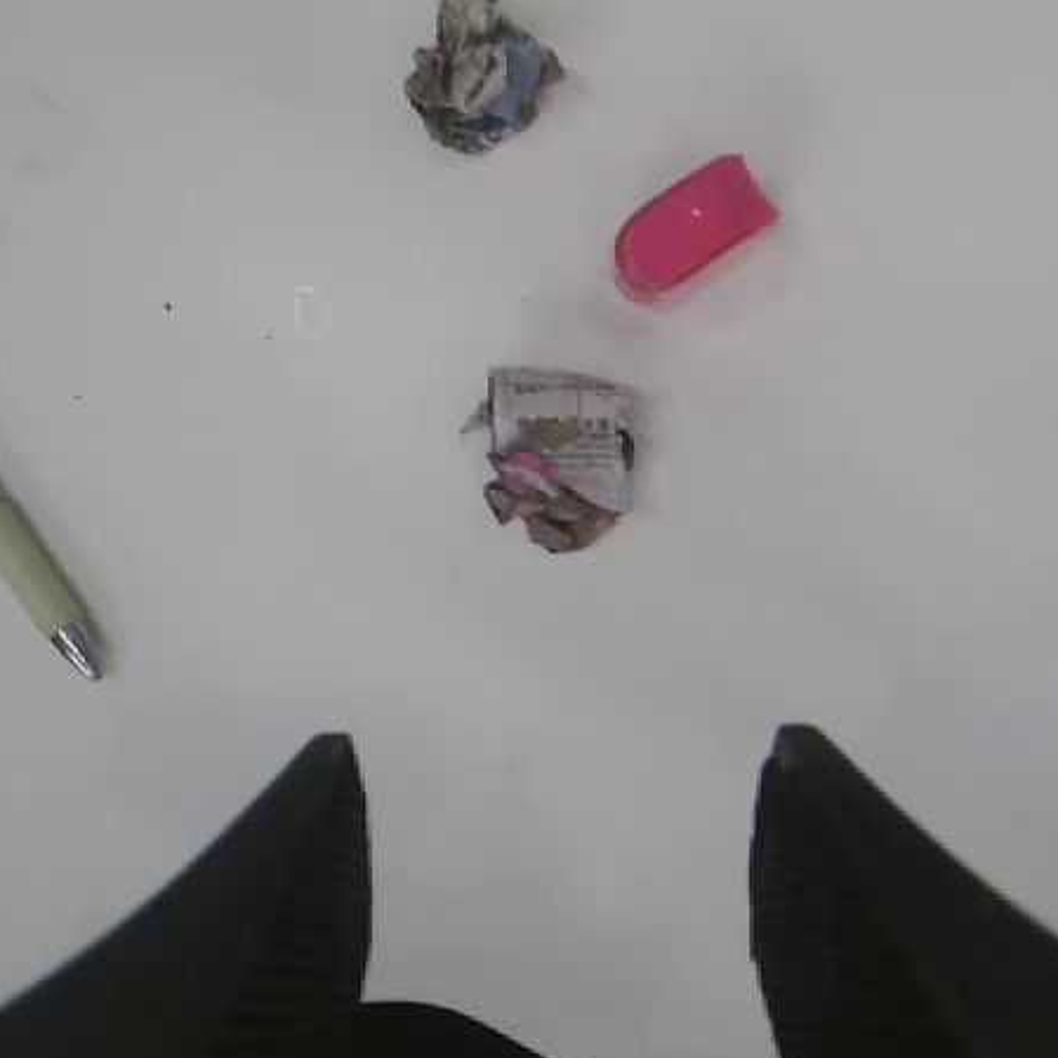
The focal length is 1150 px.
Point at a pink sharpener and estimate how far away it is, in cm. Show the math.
Pixel: (691, 227)
Edges: (615, 278), (757, 182)
Span in the image = √((757 - 615)² + (278 - 182)²) = 171 px
True span ≈ 3.9 cm
Distance from the camera = focal length × true span / span in the image = 1150 × 3.9 / 171 = 26.2 cm
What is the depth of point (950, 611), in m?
0.290
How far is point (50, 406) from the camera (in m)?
0.317
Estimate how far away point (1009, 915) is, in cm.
8.3
